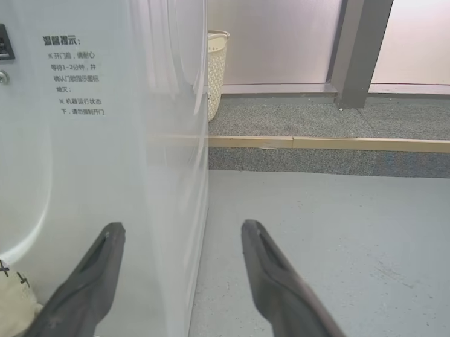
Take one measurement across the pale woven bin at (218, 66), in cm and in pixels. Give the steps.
Physical span: about 22.6 cm
Edge pixels: (218, 30), (218, 106)
Span in pixels = 106 - 30 = 76 px
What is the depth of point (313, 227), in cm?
71.1
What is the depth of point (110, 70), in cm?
17.5
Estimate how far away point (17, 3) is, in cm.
16.1
